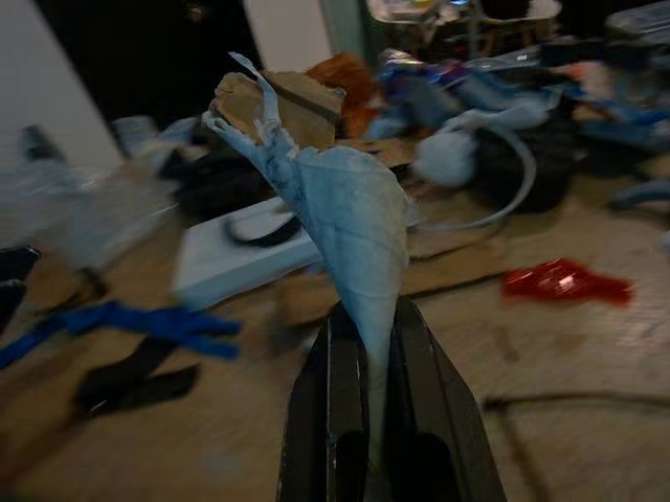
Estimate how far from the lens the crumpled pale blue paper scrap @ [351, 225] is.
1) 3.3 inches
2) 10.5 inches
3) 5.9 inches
1
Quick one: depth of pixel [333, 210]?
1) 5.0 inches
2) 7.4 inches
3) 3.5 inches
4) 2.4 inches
3
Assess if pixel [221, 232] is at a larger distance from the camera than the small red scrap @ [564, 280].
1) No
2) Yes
2
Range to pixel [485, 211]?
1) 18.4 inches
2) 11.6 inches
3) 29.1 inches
2
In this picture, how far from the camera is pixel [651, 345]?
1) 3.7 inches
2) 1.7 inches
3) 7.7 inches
3
